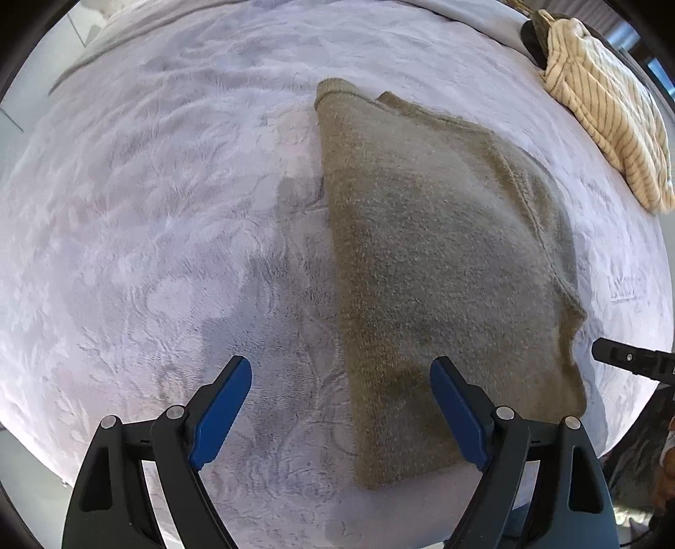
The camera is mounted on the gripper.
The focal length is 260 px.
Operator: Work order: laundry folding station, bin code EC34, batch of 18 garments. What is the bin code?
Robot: The bin code is EC34.
Operator: Depth order question: does the spot at (137,286) come after the spot at (465,418) going away from the camera? True or false?
Robot: true
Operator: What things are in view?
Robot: Brown fabric, pale blanket, striped cream cloth, black gripper fingers with blue pads
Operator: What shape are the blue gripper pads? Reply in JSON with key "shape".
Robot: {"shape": "rounded rectangle"}
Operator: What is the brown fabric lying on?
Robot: The brown fabric is lying on a pale, embossed blanket.
Operator: i need the depth for the olive-brown knit sweater located at (443,262)
Robot: about 14.4 cm
